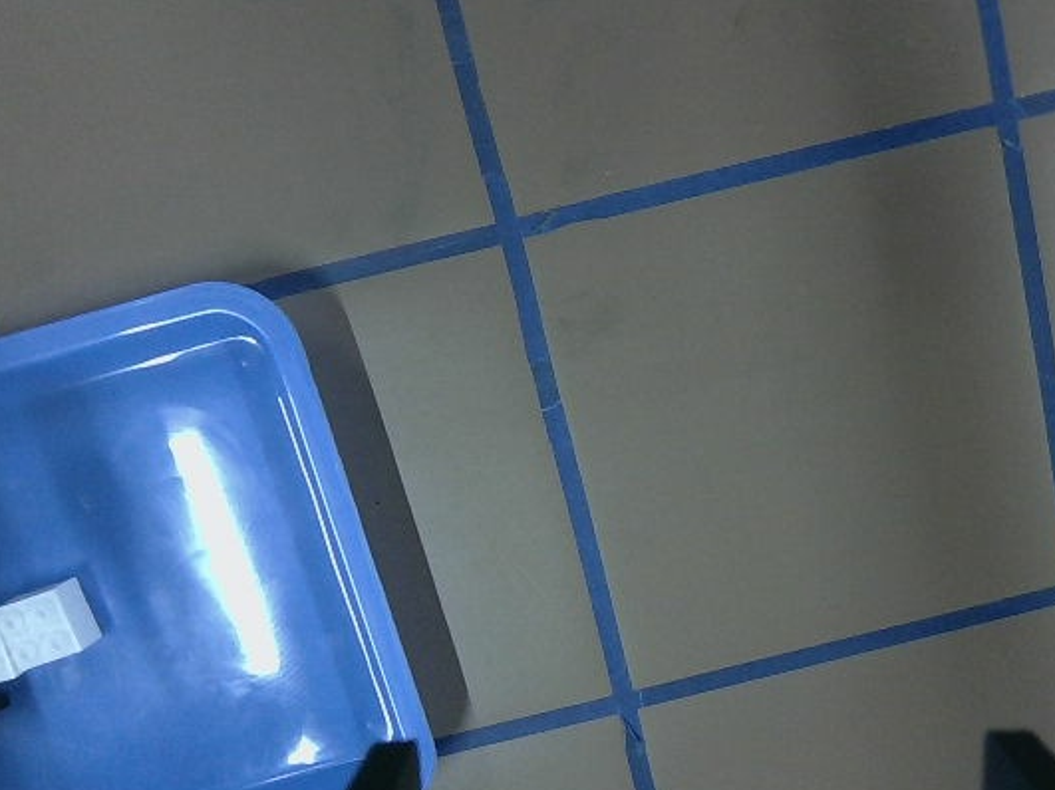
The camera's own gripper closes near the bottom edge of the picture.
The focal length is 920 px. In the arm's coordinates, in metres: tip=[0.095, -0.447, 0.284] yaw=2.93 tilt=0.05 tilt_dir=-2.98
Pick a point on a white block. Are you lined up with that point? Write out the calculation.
White block: at (48, 626)
Spot straight below the gripper: (627, 487)
Offset right in the picture ≈ -0.269 m
Offset up in the picture ≈ -0.055 m
Picture right, in the arm's axes = (cos(yaw), sin(yaw)) = (cos(2.93), sin(2.93)) = (-0.978, 0.210)
Picture up, in the arm's axes = (-sin(yaw), cos(yaw)) = (-0.210, -0.978)
Move = offset right × picture right + offset up × picture up = -0.269 × (-0.978, 0.210) + (-0.055) × (-0.210, -0.978) = (0.275, -0.003) m
New position = tip + move = (0.095, -0.447) + (0.275, -0.003) = (0.370, -0.450) m
Distance to move = √(0.275² + (-0.003)²) = 0.275 m
Lined up (within 0.02 m)? 0.275 ≥ 0.02, so no
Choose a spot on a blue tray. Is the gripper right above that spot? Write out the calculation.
Blue tray: at (167, 473)
Spot straight below the gripper: (627, 487)
Offset right in the picture ≈ -0.217 m
Offset up in the picture ≈ 0.013 m
Picture right, in the arm's axes = (cos(yaw), sin(yaw)) = (cos(2.93), sin(2.93)) = (-0.978, 0.210)
Picture up, in the arm's axes = (-sin(yaw), cos(yaw)) = (-0.210, -0.978)
Move = offset right × picture right + offset up × picture up = -0.217 × (-0.978, 0.210) + 0.013 × (-0.210, -0.978) = (0.209, -0.058) m
New position = tip + move = (0.095, -0.447) + (0.209, -0.058) = (0.304, -0.505) m
Distance to move = √(0.209² + (-0.058)²) = 0.217 m
Lined up (within 0.02 m)? 0.217 ≥ 0.02, so no
